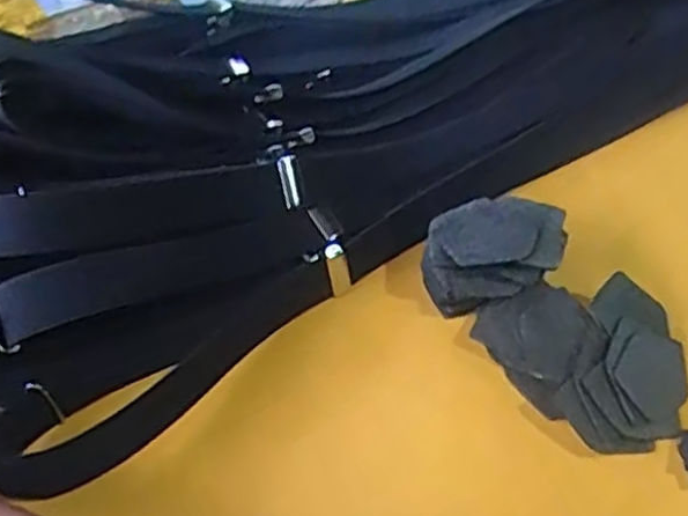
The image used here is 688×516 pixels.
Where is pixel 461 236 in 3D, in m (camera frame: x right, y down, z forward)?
(0.056, -0.010, 0.378)

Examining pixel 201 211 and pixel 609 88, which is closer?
pixel 201 211

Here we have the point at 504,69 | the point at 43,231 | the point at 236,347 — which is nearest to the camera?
the point at 43,231

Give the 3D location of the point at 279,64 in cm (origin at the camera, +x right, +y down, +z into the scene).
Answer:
(-4.0, -11.9, 49.7)

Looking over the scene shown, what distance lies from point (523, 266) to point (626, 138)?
17.8 centimetres

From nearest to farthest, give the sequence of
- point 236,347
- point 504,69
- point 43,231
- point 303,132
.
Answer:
point 43,231 < point 236,347 < point 303,132 < point 504,69

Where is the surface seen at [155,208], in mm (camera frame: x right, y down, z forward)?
(-85, -22, 369)

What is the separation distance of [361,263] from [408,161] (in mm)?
71

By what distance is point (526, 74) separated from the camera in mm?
511

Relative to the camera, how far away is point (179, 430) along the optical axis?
347 millimetres

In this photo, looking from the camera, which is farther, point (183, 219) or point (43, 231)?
point (183, 219)

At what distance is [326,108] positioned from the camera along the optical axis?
1.558ft

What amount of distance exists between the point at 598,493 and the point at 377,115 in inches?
9.78

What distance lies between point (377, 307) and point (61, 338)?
148 mm

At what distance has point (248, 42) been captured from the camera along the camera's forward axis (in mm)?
503

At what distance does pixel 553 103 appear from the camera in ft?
1.636

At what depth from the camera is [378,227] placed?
41.9 cm

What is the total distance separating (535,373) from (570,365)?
0.017m

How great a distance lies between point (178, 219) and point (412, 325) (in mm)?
123

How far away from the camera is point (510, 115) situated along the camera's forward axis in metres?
0.487

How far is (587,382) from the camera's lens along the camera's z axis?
350mm

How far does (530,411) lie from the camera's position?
366mm

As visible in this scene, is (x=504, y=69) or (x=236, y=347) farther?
(x=504, y=69)
